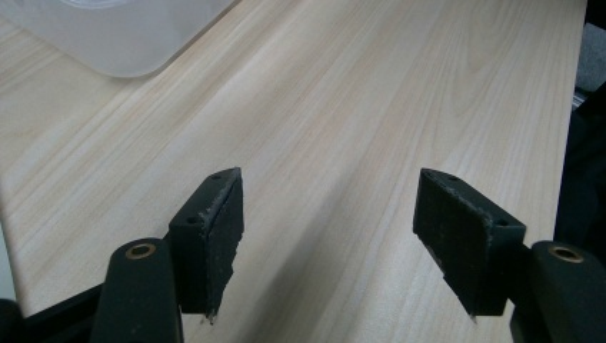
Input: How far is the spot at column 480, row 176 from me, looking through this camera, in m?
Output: Relative to the camera, the spot at column 480, row 176 sits at a depth of 0.168 m.
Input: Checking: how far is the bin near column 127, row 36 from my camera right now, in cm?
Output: The bin near column 127, row 36 appears at a camera distance of 12.6 cm.
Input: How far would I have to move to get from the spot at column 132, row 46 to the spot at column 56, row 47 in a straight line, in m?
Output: From the spot at column 132, row 46 to the spot at column 56, row 47 it is 0.060 m.
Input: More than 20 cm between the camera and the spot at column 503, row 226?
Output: no
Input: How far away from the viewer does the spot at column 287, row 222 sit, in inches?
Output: The spot at column 287, row 222 sits 5.5 in from the camera.
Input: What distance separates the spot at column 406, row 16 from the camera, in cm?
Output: The depth of the spot at column 406, row 16 is 21.4 cm.
